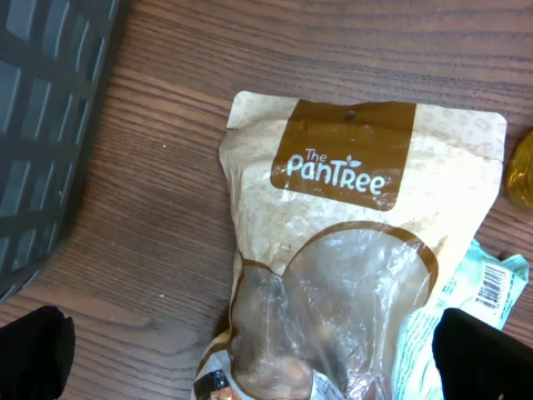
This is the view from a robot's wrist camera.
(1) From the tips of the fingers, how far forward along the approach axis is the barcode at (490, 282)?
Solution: 10.1 centimeters more.
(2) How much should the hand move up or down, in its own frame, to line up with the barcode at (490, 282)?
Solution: It's 6.7 centimeters down in the gripper's frame.
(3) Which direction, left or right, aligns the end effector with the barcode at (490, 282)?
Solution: Right, no doubt.
